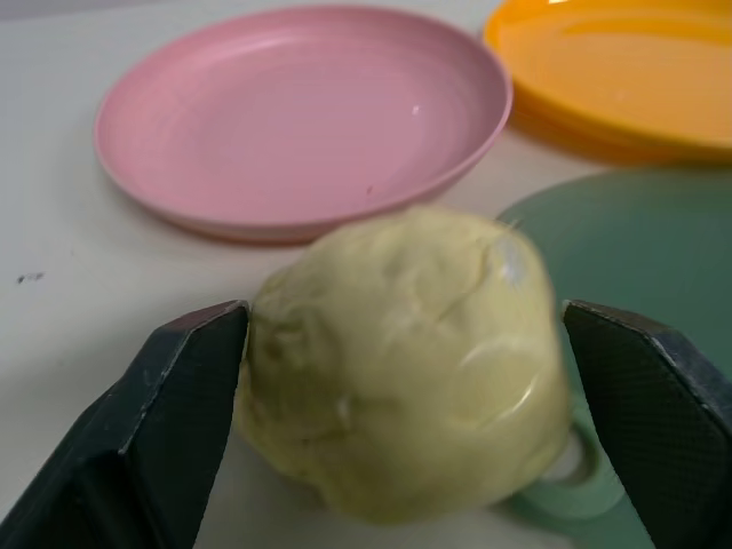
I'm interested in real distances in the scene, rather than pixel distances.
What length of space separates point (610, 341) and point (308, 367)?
54 mm

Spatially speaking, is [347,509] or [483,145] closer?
[347,509]

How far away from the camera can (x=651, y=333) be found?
0.236 ft

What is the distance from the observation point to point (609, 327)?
8.1cm

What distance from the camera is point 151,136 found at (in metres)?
0.212

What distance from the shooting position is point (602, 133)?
0.191 metres

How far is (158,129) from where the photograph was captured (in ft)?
0.713

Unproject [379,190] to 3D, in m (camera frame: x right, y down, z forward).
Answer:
(0.006, -0.035, 0.188)

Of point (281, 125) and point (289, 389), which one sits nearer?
point (289, 389)

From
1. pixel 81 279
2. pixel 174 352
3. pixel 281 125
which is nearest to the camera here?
pixel 174 352

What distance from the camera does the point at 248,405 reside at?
9.7 cm

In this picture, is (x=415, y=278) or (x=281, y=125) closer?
(x=415, y=278)

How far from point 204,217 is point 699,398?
5.95 inches

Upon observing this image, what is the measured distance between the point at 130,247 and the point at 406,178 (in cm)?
11.3

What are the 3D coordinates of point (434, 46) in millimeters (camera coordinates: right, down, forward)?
(38, -128, 251)

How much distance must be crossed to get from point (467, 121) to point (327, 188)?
0.251 feet

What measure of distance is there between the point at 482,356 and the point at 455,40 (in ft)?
0.731

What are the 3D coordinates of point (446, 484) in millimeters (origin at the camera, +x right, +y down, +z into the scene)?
(13, 33, 72)

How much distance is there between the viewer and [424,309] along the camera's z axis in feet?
0.245

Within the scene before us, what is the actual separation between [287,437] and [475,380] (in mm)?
38

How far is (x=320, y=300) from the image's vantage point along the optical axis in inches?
3.18

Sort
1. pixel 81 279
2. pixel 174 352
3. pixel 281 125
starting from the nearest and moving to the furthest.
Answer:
1. pixel 174 352
2. pixel 81 279
3. pixel 281 125

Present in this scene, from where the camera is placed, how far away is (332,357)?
7.6 cm
